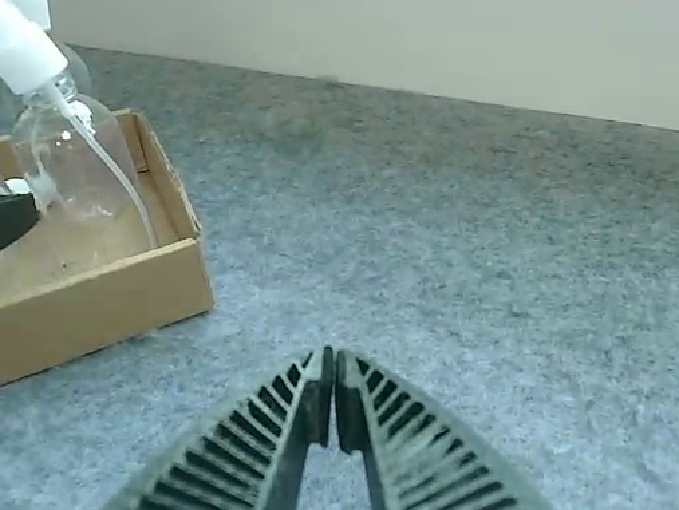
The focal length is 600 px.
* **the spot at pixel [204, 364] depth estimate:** 10in.
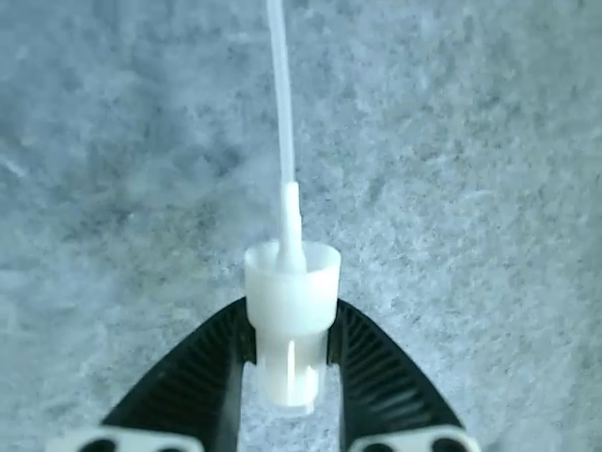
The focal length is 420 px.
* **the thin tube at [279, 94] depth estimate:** 5in.
